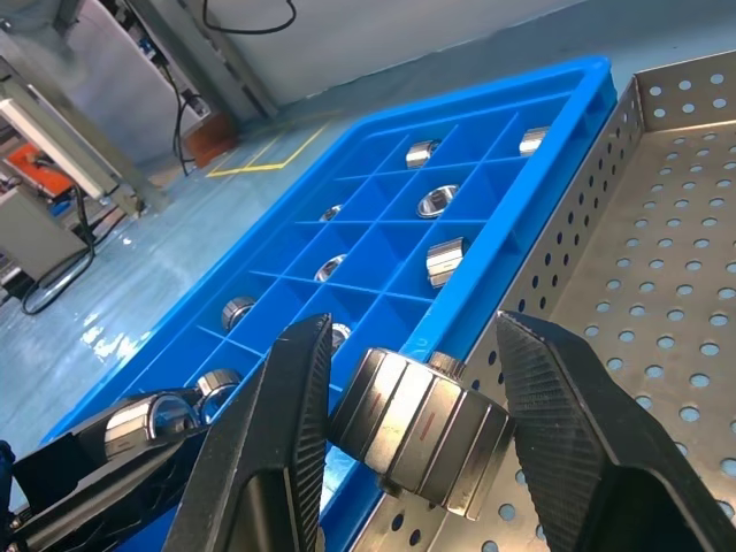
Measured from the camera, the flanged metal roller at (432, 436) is 0.09 m away.
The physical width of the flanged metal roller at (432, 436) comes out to 0.03 m.
